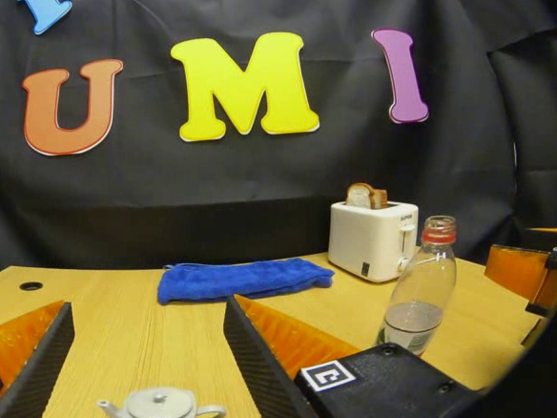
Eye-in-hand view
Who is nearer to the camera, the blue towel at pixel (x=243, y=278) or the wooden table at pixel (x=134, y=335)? wooden table
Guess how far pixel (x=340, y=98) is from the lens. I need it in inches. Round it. 29
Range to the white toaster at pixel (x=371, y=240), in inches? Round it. 23
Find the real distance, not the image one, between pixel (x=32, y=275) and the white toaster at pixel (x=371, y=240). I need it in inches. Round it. 29
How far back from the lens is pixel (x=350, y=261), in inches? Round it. 25
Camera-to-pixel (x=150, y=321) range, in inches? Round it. 17
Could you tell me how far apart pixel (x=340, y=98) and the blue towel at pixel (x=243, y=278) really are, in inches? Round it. 21
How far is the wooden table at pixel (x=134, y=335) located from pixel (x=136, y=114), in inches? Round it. 22
